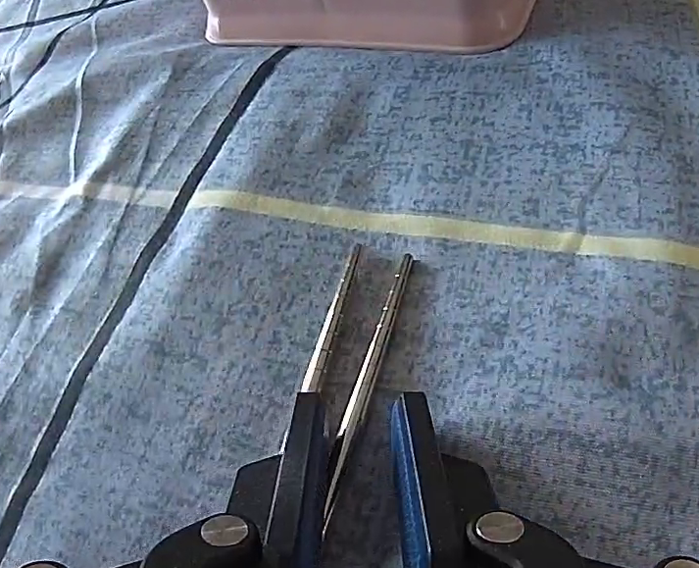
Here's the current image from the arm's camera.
Need depth of the surface at 389,415 from the camera. [cm] approximately 12.9 centimetres
If you measured from the camera, would the surface at 412,145 or the surface at 525,535 be closer? the surface at 525,535
distance from camera to the surface at 389,80, in cm? approximately 19.9 centimetres
I need to know: is the surface at 0,193 over 40 centimetres from the camera? no
The surface at 612,466 and the surface at 4,174: how much farther off is the second one, in cm? approximately 12.3 centimetres
Find the distance between the surface at 0,193 and the surface at 612,466. [cm] approximately 24.2 centimetres
